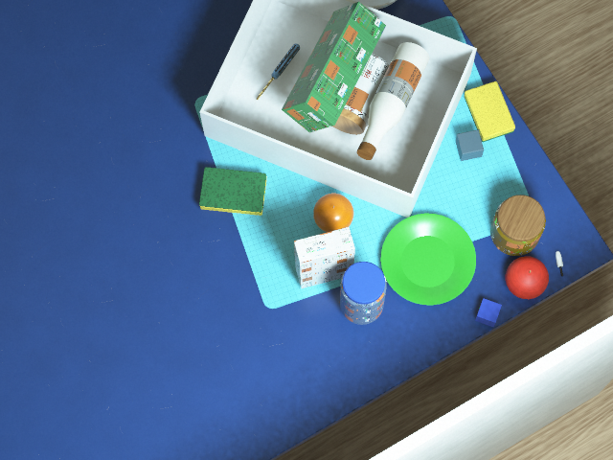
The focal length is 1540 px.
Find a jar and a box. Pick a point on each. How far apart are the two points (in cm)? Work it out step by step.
Jar: pixel (362, 292), depth ≈ 255.1 cm
Box: pixel (324, 257), depth ≈ 255.4 cm
Difference across the image ≈ 8.6 cm
Depth difference = 255.4 - 255.1 = 0.3 cm
Total distance = √(difference across the image² + depth difference²) = √(8.6² + 0.3²) = 8.6 cm
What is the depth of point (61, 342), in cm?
268.9
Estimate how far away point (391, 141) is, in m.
2.79
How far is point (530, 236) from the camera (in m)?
2.63
